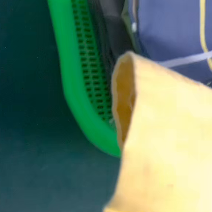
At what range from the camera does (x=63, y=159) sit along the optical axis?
0.900ft

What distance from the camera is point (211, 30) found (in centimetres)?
29.3

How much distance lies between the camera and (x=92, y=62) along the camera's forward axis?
291 millimetres

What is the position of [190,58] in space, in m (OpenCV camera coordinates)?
(0.104, -0.056, 0.290)

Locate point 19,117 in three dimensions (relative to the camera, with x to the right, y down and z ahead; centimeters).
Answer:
(-7.4, 1.0, 26.6)

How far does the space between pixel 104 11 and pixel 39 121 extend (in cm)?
12.7

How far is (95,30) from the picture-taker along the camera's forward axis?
11.73 inches

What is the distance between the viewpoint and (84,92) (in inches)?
7.55

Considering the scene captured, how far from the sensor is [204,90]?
0.102 m

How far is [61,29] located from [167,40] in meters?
0.131

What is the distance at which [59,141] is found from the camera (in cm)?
27.6

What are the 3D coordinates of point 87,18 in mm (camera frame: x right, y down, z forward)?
(-17, -92, 299)

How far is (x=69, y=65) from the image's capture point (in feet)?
0.614

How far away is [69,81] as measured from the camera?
0.613 ft

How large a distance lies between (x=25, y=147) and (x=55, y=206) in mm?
61
